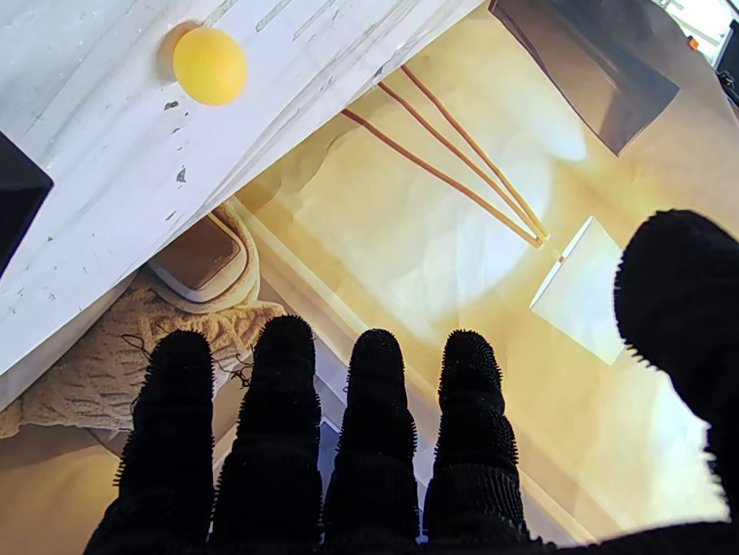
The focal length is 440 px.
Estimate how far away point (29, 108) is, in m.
0.198
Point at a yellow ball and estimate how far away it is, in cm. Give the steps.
Pixel: (208, 62)
Endpoints: (185, 90), (234, 41)
Apparent span = sqrt((234 - 185)^2 + (90 - 41)^2) = 69 px
True span: about 3.9 cm
Depth = focal length * true span / apparent span = 440 * 3.9 / 69 = 24.9 cm
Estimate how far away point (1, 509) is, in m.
0.440
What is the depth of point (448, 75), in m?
0.759
